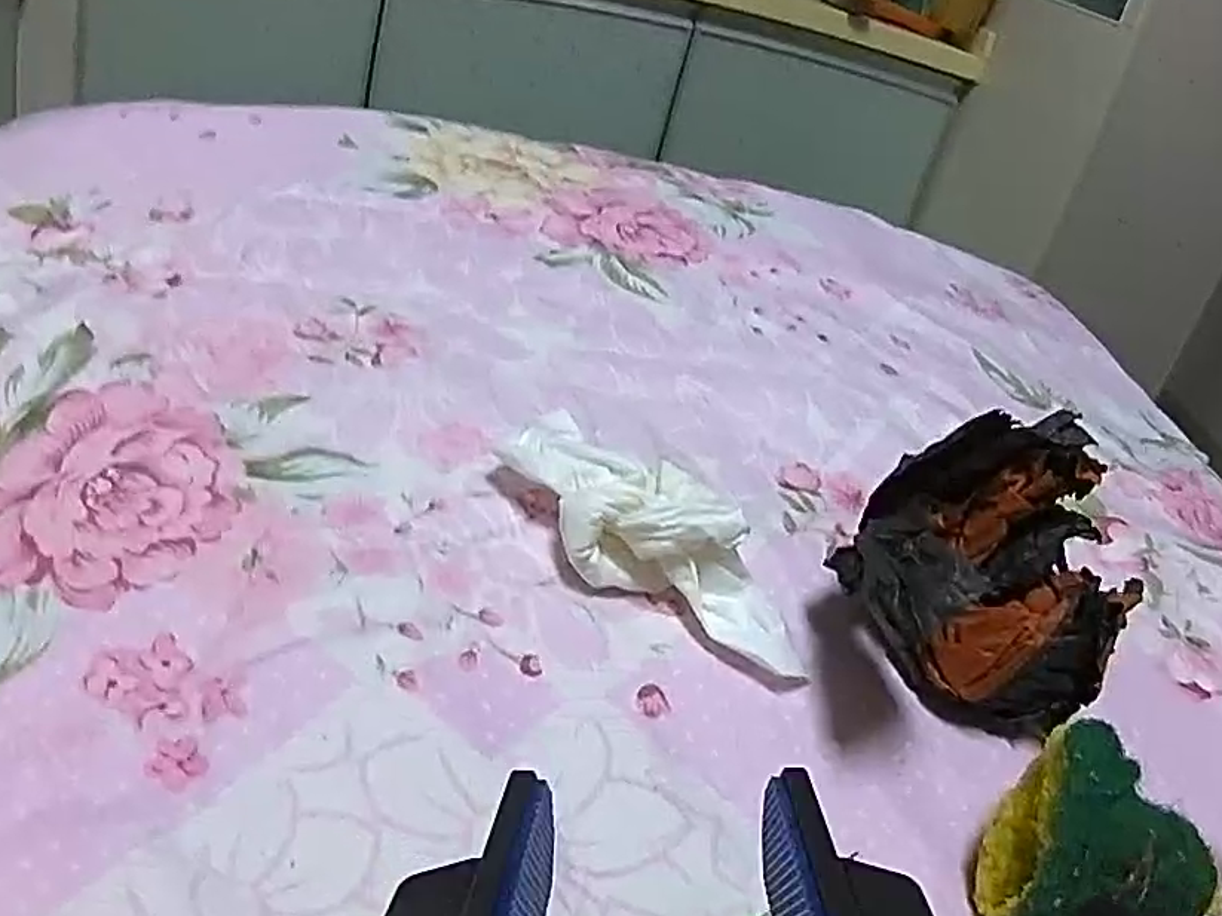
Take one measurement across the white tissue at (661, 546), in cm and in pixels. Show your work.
True size ≈ 3.2 cm
Edge pixels: (639, 593), (696, 477)
Size in pixels = √((696 - 639)² + (593 - 477)²) = 129 px
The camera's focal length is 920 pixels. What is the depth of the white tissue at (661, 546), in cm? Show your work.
Distance from the camera = focal length · true size / size in pixels = 920 · 3.2 / 129 = 22.8 cm
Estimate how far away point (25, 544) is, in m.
0.183
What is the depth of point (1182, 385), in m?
2.243
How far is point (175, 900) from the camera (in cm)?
13.9
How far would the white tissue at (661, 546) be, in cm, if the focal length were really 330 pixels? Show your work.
Distance from the camera = focal length · true size / size in pixels = 330 · 3.2 / 129 = 8.2 cm
